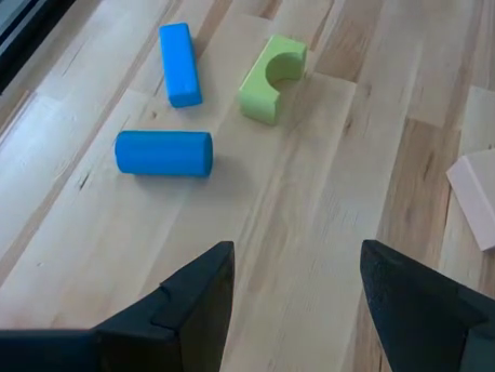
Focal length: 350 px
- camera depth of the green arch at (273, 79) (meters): 0.27
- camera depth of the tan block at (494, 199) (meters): 0.22
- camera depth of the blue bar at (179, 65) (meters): 0.28
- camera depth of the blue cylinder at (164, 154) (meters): 0.24
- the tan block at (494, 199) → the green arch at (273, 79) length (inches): 7
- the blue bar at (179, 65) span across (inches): 1
